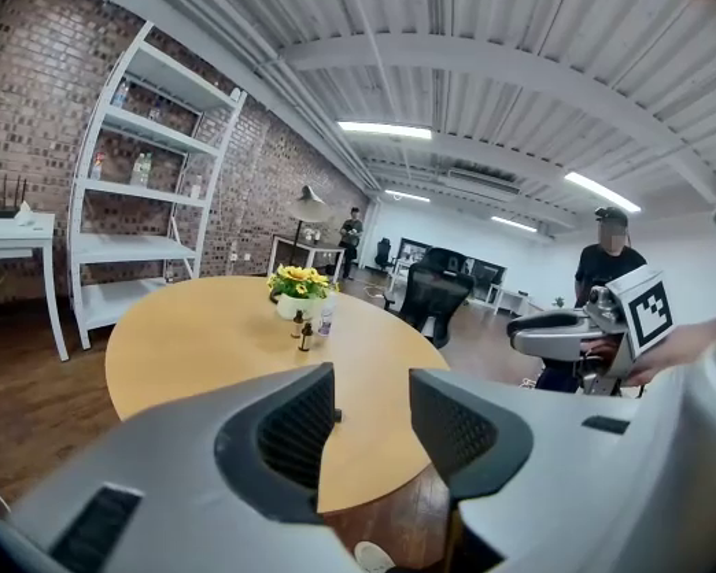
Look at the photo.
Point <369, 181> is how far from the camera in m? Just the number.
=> 4.85
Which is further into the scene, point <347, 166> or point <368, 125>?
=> point <347, 166>
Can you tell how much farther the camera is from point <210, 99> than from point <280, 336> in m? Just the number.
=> 0.49
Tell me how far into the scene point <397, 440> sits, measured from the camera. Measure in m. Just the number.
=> 0.35
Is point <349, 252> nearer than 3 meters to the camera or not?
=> No.
